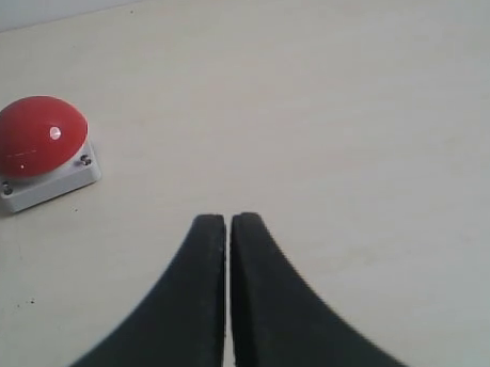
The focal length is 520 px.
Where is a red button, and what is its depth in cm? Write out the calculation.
Location: (37, 132)
Edge pixels: (17, 102), (51, 169)
Size in the image = √((51 - 17)² + (169 - 102)²) = 75 px
True size ≈ 6.8 cm
Depth = focal length × true size / size in the image = 520 × 6.8 / 75 = 47.1 cm
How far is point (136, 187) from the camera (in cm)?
47.0
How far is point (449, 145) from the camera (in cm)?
44.3
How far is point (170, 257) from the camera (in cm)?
41.2
